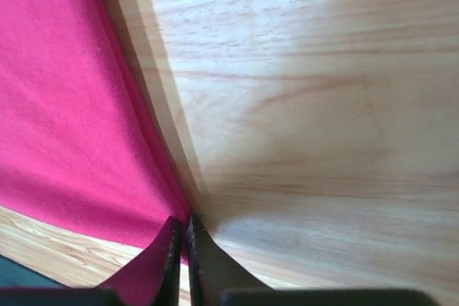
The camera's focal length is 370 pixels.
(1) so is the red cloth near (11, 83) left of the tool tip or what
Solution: yep
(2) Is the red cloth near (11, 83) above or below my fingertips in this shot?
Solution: The red cloth near (11, 83) appears above the fingertips in the shot.
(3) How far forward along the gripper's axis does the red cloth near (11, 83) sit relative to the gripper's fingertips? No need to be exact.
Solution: Only counting the approach direction, the red cloth near (11, 83) is forward of the fingertip plane by 4 cm.
